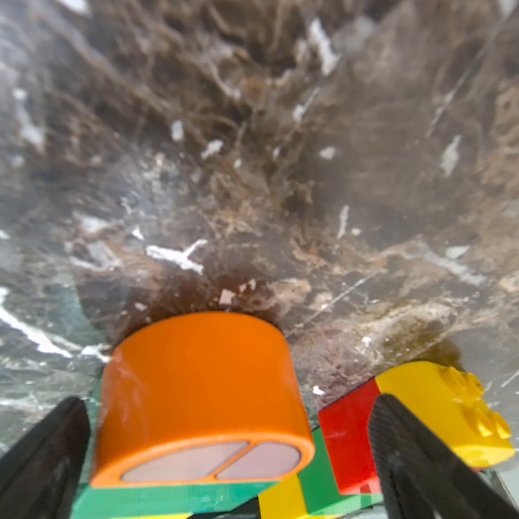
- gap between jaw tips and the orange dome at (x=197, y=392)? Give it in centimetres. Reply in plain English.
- My estimate: 1.9 cm.
